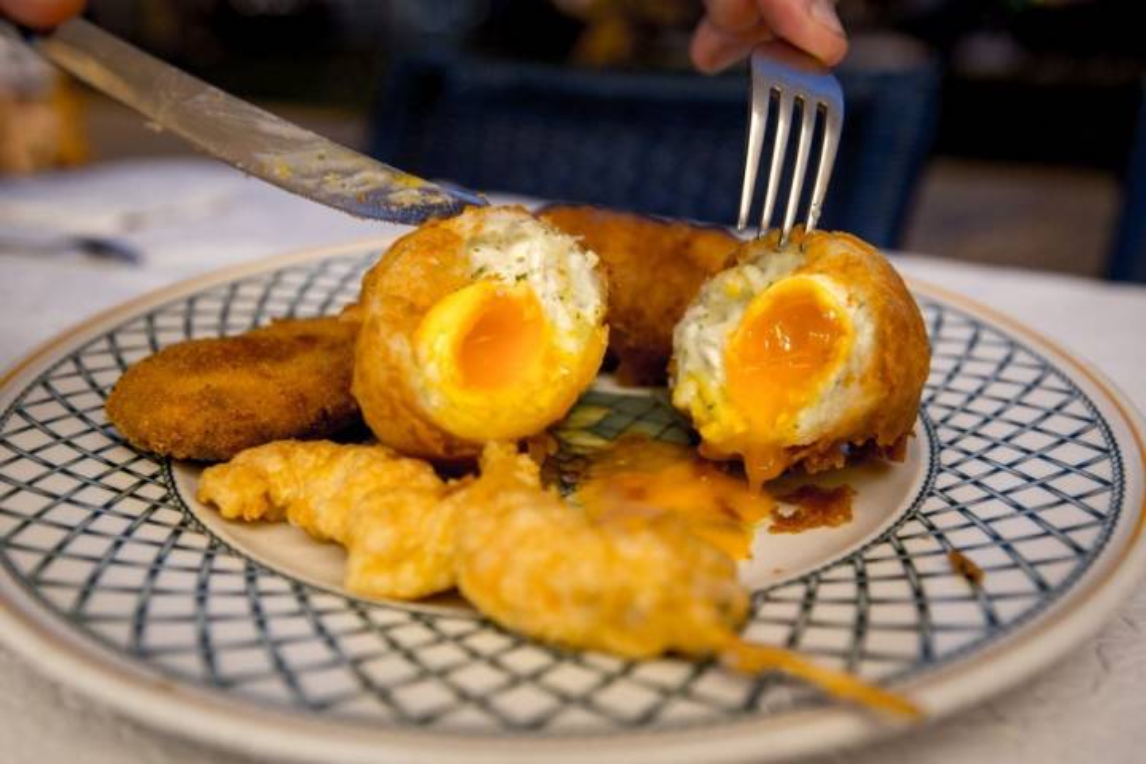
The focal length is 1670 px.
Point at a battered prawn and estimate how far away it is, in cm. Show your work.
Position in the image: (518, 551)
Opposite edges: (212, 468), (912, 710)
Apparent span = √((912 − 212)² + (710 − 468)²) = 741 px
Real span ≈ 14.3 cm
Distance = focal length × real span ÷ apparent span = 1670 × 14.3 ÷ 741 = 32.2 cm
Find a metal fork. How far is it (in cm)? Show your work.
Position in the image: (812, 101)
Opposite edges: (782, 247), (796, 50)
Apparent span = √((796 − 782)² + (247 − 50)²) = 197 px
Real span ≈ 4.9 cm
Distance = focal length × real span ÷ apparent span = 1670 × 4.9 ÷ 197 = 41.5 cm
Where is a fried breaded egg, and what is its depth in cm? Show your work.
Position in the image: (799, 354)
Opposite edges: (678, 405), (917, 309)
Apparent span = √((917 − 678)² + (405 − 309)²) = 258 px
Real span ≈ 5.9 cm
Distance = focal length × real span ÷ apparent span = 1670 × 5.9 ÷ 258 = 38.2 cm
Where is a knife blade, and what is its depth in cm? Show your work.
Position in the image: (244, 129)
Opposite edges: (0, 24), (459, 210)
Apparent span = √((459 − 0)² + (210 − 24)²) = 495 px
Real span ≈ 12.1 cm
Distance = focal length × real span ÷ apparent span = 1670 × 12.1 ÷ 495 = 40.8 cm
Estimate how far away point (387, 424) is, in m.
0.378
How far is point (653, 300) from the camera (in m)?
0.451
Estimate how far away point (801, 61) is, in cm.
42.9
